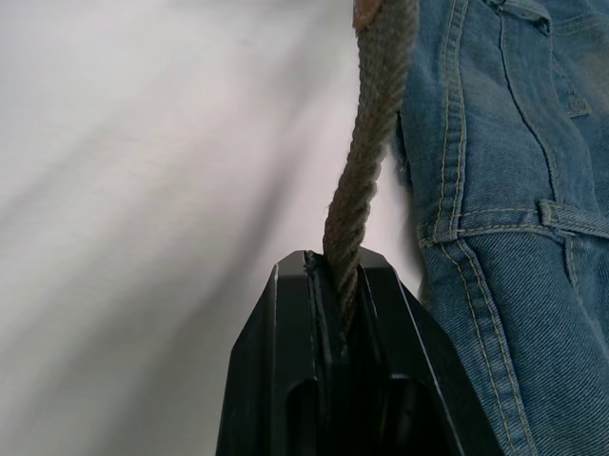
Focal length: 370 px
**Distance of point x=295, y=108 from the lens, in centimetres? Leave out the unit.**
19.1

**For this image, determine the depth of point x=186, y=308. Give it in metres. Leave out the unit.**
0.146

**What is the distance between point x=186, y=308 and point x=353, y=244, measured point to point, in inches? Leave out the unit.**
3.8

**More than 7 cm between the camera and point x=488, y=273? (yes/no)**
Yes.

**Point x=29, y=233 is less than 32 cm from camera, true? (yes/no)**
Yes.

